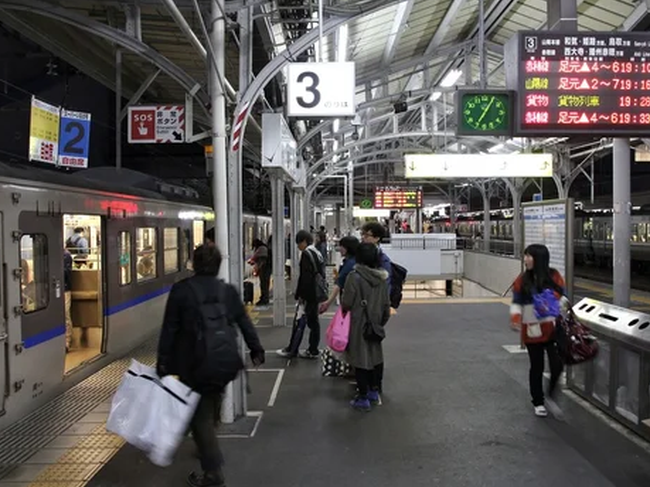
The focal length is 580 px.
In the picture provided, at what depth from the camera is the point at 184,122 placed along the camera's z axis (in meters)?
8.89

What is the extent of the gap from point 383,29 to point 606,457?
26.1 feet

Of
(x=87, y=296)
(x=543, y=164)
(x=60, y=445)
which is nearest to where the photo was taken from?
(x=60, y=445)

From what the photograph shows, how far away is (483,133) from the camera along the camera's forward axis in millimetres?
6790

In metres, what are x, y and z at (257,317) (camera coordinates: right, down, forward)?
(-1.23, 1.35, 10.63)

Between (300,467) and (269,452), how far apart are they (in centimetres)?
38

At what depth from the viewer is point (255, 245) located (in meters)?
11.8

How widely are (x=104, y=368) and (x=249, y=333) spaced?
398cm

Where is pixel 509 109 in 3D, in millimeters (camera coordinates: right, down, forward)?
(2038, -1480, 6377)

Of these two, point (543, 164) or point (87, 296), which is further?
point (543, 164)

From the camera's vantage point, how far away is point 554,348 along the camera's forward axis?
5.09 metres

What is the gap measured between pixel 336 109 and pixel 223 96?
155 centimetres

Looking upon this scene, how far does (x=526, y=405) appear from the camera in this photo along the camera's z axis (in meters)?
5.46

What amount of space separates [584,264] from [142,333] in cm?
2620

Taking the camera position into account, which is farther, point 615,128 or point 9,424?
point 615,128

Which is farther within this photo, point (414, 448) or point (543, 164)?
point (543, 164)

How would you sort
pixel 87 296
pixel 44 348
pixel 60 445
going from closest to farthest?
1. pixel 60 445
2. pixel 44 348
3. pixel 87 296

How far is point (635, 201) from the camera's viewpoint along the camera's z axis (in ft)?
78.4

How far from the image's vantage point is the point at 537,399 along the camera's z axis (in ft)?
16.9

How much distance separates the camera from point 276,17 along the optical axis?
6.95m

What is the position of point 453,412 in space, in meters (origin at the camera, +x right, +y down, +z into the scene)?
(1.18, 1.55, 5.31)

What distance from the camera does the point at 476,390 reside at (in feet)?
19.7

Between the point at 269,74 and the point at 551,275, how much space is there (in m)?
3.16
